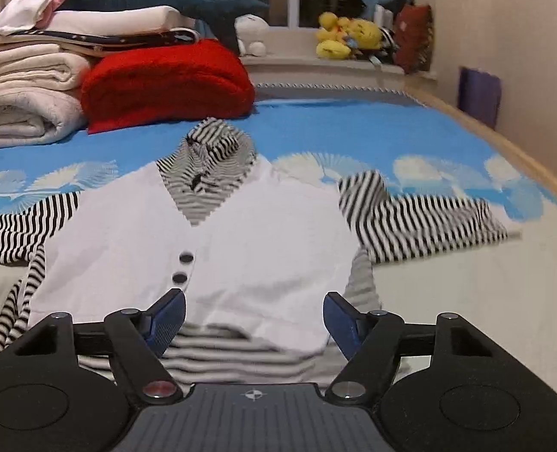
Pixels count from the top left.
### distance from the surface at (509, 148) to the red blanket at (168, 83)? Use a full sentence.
The surface at (509, 148) and the red blanket at (168, 83) sit about 106.9cm from each other.

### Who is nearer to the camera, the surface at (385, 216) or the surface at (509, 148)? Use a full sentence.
Of the surface at (385, 216) and the surface at (509, 148), the one in front from the camera's view is the surface at (385, 216).

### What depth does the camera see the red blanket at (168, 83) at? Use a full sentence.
From the viewpoint of this photo, the red blanket at (168, 83) is 86.3cm away.

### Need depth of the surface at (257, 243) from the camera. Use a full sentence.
Seen from the camera, the surface at (257, 243) lies at a depth of 46.0cm.

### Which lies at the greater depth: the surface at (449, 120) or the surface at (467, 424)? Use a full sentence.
Between the surface at (449, 120) and the surface at (467, 424), the object deeper in the scene is the surface at (449, 120).

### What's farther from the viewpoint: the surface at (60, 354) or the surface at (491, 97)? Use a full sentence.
Of the surface at (60, 354) and the surface at (491, 97), the one with the larger depth is the surface at (491, 97).

